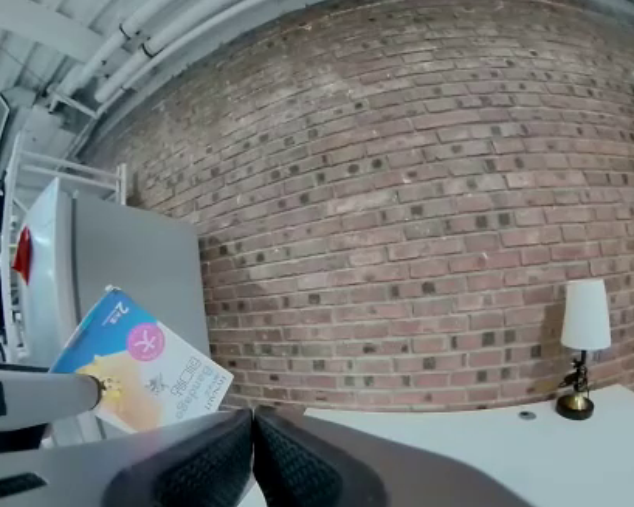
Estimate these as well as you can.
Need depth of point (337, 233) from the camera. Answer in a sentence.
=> The depth of point (337, 233) is 762 mm.
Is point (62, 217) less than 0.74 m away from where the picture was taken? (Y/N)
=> Y.
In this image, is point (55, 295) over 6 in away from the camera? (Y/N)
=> Y.
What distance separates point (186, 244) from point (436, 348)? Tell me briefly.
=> Straight-line distance, point (186, 244) to point (436, 348): 897 mm.
